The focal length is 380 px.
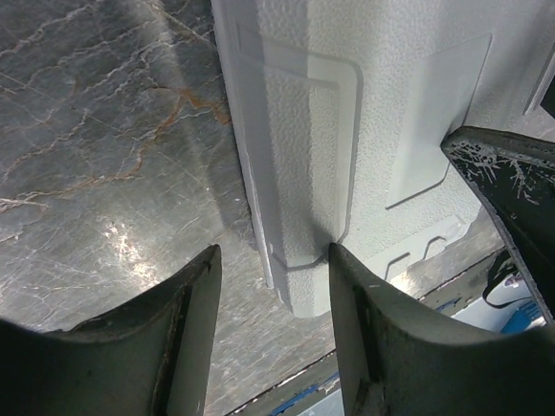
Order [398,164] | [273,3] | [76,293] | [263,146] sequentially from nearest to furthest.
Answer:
1. [273,3]
2. [263,146]
3. [398,164]
4. [76,293]

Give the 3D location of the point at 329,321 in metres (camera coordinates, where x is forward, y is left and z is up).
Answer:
(0.323, -0.045, -0.098)

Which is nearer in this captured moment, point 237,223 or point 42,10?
point 42,10

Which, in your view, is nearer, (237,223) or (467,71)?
(467,71)

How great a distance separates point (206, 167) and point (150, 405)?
0.332ft

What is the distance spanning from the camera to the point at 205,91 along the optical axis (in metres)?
0.13

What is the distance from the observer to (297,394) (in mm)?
399

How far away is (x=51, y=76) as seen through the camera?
0.11 meters

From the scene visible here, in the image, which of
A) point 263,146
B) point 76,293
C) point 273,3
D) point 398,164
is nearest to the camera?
point 273,3

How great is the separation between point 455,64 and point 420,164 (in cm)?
3.8

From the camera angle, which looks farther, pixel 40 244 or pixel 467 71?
pixel 40 244

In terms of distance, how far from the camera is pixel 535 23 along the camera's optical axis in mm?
117

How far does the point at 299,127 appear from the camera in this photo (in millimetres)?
100

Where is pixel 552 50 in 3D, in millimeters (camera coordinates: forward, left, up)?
(132, -99, 57)

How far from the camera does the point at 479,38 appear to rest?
0.356ft

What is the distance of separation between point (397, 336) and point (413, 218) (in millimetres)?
107

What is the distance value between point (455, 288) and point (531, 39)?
1.210 ft

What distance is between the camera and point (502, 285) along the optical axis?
468 mm

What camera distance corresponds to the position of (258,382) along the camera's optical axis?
13.09 inches

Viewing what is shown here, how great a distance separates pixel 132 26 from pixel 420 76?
85 millimetres

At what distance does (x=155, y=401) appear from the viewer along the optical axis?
0.07 meters

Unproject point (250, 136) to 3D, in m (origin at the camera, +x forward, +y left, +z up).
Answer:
(0.111, 0.008, 0.021)

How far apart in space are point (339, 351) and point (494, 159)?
0.08 meters
